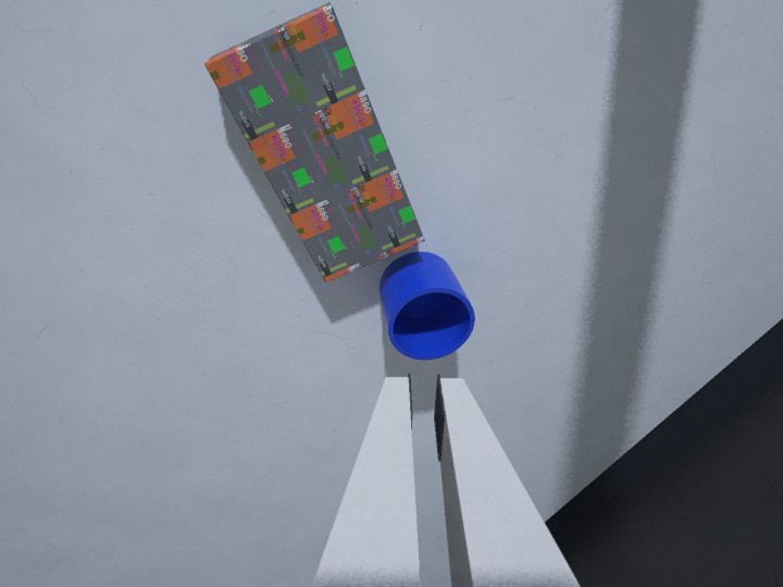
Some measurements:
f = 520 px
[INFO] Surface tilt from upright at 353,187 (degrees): 90
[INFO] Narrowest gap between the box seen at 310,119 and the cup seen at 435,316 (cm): 2.0
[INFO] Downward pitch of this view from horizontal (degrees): 56
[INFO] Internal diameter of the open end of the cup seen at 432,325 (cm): 5.5
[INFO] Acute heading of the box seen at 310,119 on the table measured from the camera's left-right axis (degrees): 69
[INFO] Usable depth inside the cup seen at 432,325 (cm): 4.7
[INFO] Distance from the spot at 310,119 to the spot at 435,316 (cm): 18.4
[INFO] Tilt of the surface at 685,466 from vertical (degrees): 0
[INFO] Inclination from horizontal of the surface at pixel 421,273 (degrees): 89
